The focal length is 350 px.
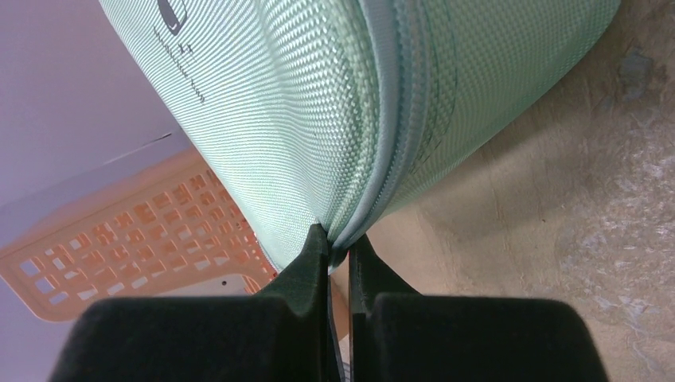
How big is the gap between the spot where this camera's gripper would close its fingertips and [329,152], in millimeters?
57

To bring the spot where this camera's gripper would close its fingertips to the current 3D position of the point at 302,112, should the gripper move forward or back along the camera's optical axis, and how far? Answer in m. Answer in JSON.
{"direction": "back", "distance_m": 0.046}

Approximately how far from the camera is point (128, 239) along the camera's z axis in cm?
35.3

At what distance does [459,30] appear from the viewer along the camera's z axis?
7.9 centimetres

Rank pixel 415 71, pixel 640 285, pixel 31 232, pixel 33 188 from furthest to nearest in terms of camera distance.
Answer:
1. pixel 33 188
2. pixel 31 232
3. pixel 640 285
4. pixel 415 71

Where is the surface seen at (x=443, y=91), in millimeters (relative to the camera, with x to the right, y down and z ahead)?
(25, -26, 86)

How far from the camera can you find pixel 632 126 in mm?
110

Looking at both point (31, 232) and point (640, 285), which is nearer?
point (640, 285)

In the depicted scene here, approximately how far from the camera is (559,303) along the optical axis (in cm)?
3.4

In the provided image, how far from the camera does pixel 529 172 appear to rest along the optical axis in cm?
14.9

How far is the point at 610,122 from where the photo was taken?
0.375 feet

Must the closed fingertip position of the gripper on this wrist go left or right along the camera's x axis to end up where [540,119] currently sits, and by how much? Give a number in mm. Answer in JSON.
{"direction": "right", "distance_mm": 78}

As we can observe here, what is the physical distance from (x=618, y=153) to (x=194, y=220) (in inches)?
14.80

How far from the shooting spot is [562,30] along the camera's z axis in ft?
0.311

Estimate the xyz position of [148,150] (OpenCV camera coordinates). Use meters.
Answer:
(-0.526, -0.124, 0.924)

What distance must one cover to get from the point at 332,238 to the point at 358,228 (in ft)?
0.041

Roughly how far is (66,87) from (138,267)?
1.594 ft

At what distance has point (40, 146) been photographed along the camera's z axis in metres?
0.715

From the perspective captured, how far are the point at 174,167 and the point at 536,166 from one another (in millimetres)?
350

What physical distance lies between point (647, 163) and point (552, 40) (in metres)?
0.056

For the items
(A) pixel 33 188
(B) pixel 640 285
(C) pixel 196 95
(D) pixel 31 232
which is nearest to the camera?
(B) pixel 640 285

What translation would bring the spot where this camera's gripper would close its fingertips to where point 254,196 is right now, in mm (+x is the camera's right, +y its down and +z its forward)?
(-51, -15, 52)

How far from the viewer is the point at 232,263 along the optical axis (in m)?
0.410

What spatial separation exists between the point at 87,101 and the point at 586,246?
85.1 centimetres

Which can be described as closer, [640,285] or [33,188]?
[640,285]

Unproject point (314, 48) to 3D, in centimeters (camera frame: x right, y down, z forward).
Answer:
(-0.7, -3.6, 8.3)

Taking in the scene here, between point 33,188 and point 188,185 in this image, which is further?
point 33,188
